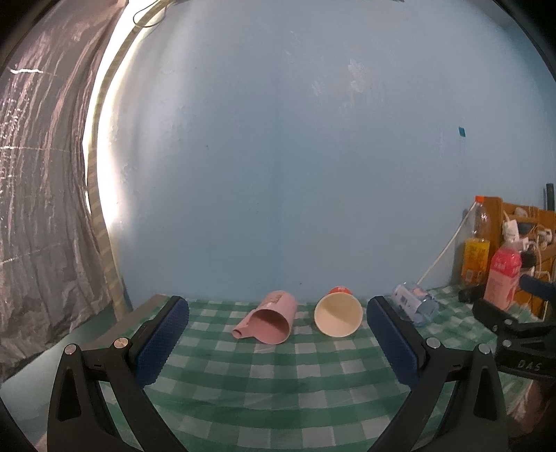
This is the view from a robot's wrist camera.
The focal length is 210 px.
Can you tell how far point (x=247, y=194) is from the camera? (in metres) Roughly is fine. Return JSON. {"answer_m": 0.47}
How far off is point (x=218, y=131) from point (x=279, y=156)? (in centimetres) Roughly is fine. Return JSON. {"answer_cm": 16}
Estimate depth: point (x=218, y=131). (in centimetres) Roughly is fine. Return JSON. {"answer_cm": 45}
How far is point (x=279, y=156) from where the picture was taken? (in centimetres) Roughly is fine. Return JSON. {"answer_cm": 45}
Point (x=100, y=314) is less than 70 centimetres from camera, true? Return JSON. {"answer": true}
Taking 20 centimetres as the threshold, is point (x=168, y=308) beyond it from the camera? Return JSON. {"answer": false}
